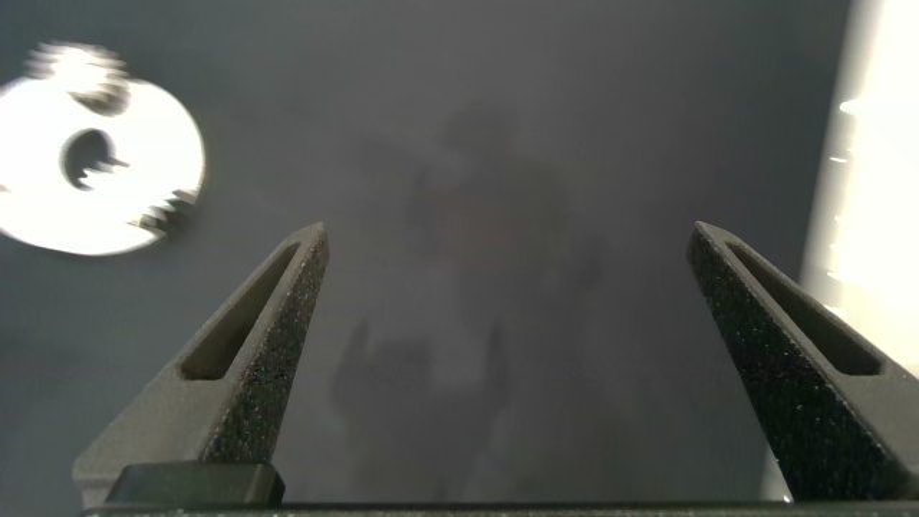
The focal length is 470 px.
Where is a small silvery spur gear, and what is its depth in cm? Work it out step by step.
Pixel: (81, 66)
Endpoints: (40, 48), (126, 93)
Size in the image = √((126 - 40)² + (93 - 48)²) = 97 px
Actual size ≈ 7.2 cm
Distance = focal length · actual size / size in the image = 470 · 7.2 / 97 = 34.9 cm
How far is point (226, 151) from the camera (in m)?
0.36
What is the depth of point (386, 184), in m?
0.38
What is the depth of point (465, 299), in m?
0.37
